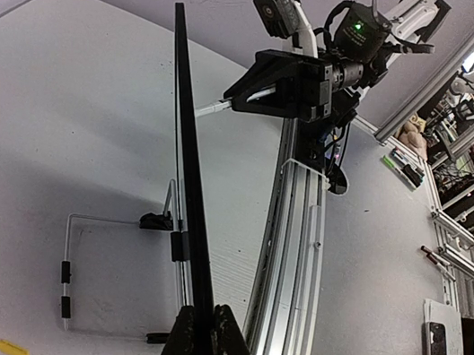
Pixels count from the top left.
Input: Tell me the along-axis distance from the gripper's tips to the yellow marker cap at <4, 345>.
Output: Roughly 68 mm.
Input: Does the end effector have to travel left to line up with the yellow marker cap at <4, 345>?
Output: Yes.
